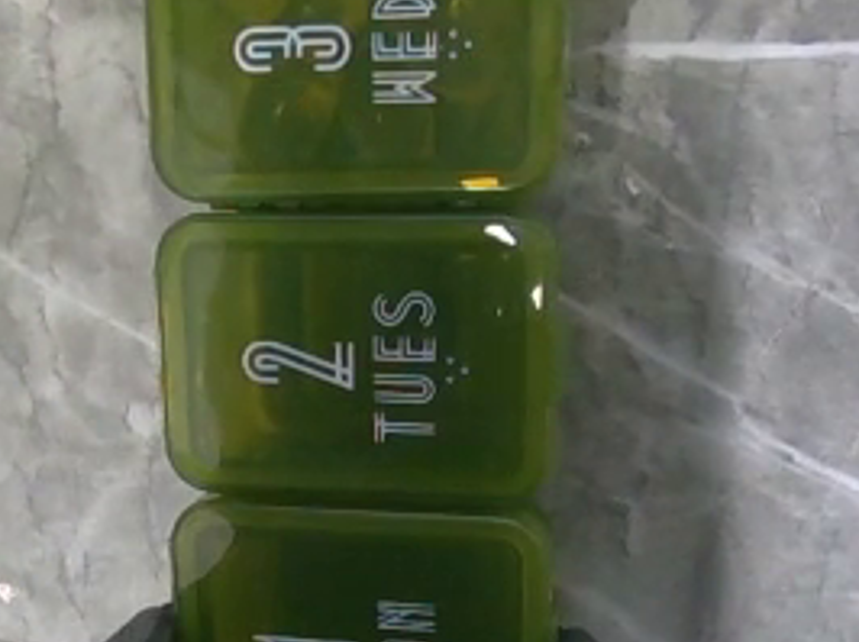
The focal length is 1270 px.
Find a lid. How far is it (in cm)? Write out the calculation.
Location: (356, 43)
Edge pixels: (149, 56), (562, 38)
Apparent span = sqrt((562 - 149)**2 + (56 - 38)**2) = 413 px
Real span ~ 4.0 cm
Depth = focal length * real span / apparent span = 1270 * 4.0 / 413 = 12.3 cm
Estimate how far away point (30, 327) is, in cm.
15.8
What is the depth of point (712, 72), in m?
0.135
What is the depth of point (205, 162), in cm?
12.3
